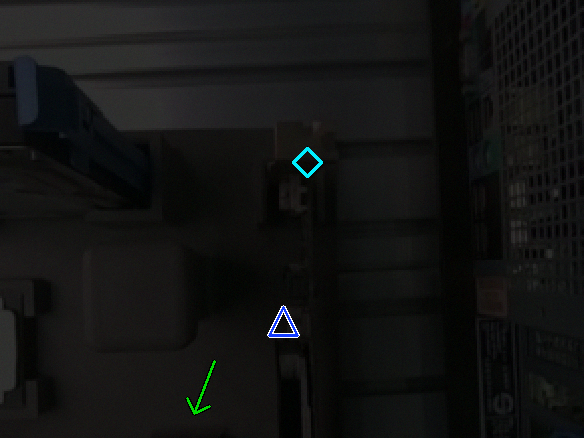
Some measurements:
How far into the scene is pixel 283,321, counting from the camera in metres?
0.306
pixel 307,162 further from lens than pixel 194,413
Nope
